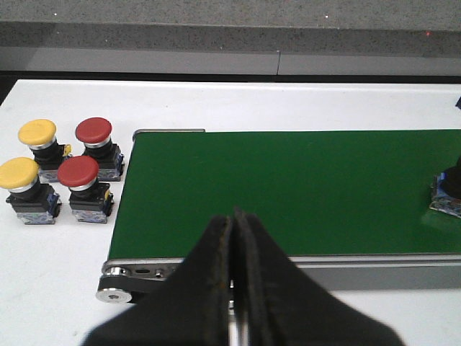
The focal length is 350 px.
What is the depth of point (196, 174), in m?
0.353
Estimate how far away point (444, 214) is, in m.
0.322
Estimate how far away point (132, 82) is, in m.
0.562
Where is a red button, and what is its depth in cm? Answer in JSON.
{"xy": [94, 130], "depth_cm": 38.2}
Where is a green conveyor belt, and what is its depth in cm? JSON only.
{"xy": [343, 192], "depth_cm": 33.8}
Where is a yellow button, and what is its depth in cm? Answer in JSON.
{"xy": [19, 171], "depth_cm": 34.0}
